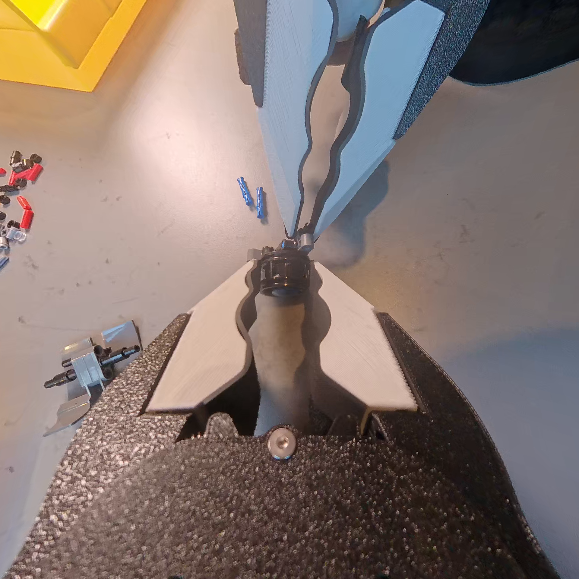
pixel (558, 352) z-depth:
129mm
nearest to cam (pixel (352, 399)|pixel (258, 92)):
Pixel (352, 399)
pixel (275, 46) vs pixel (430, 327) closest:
Pixel (275, 46)
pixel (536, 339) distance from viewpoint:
132mm
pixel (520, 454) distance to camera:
121mm
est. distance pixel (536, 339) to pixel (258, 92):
185mm
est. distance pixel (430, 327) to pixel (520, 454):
71mm
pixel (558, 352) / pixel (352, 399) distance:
141mm
